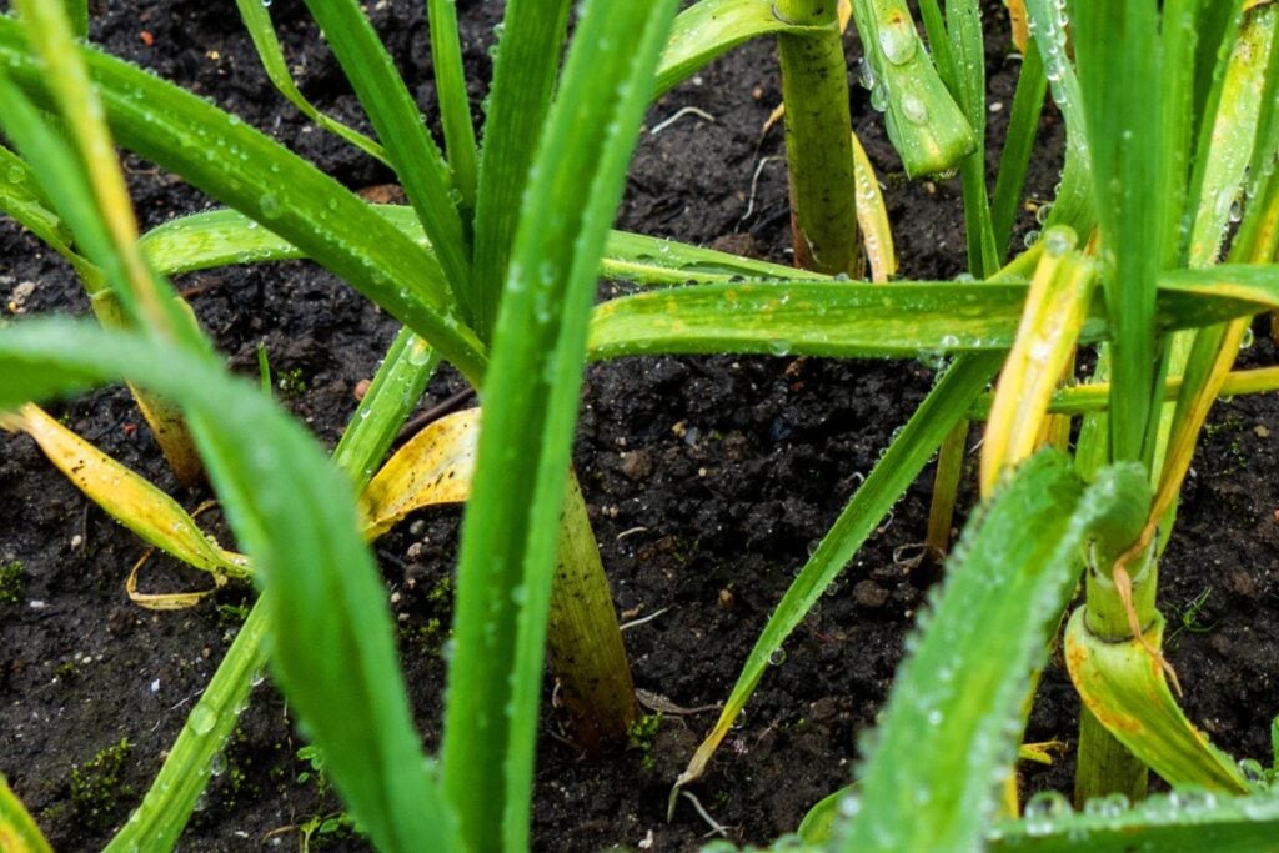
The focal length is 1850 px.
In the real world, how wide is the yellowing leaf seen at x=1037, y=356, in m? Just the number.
0.011
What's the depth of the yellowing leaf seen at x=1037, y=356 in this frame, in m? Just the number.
0.365
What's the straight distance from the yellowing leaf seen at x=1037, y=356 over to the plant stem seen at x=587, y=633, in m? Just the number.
0.183
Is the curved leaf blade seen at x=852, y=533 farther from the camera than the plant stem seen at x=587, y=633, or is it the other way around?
plant stem
